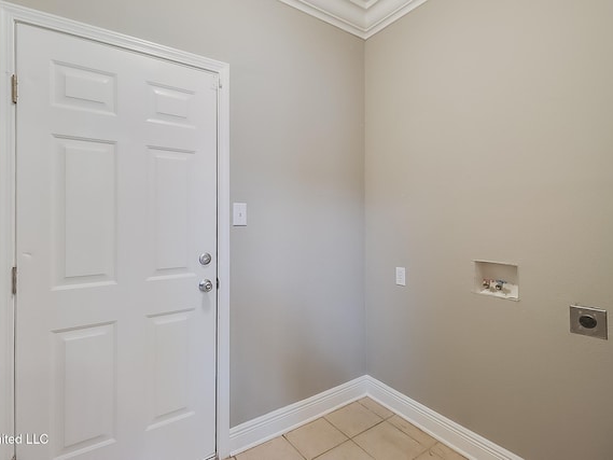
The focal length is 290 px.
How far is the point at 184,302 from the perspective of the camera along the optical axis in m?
1.52

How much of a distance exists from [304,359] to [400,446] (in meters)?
0.73

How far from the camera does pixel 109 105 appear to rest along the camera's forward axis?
1314mm

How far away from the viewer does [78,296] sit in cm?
126

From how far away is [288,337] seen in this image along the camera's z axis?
188cm

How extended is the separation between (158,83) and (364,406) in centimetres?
239

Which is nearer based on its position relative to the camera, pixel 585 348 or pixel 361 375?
pixel 585 348

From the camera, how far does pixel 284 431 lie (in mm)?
1838

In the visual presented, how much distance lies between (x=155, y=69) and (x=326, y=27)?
1.23m

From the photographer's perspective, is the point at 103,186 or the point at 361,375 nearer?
the point at 103,186

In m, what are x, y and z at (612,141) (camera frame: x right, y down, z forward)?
(1.24, -0.36, 1.23)

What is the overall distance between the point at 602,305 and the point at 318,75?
6.33 feet

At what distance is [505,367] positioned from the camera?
60.8 inches

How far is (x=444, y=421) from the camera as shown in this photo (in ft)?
5.85

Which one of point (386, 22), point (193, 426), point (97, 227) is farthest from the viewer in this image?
point (386, 22)

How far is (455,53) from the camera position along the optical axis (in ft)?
5.67

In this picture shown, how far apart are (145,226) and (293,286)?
3.07 feet

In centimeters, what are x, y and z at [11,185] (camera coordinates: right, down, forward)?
(-117, -18, 114)

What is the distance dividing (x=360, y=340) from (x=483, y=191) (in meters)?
1.35

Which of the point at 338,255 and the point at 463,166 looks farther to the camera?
the point at 338,255

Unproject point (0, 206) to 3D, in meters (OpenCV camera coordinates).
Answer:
(-1.19, -0.09, 1.11)

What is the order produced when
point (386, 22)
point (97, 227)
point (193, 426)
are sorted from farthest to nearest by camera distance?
1. point (386, 22)
2. point (193, 426)
3. point (97, 227)

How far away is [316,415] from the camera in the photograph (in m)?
1.99
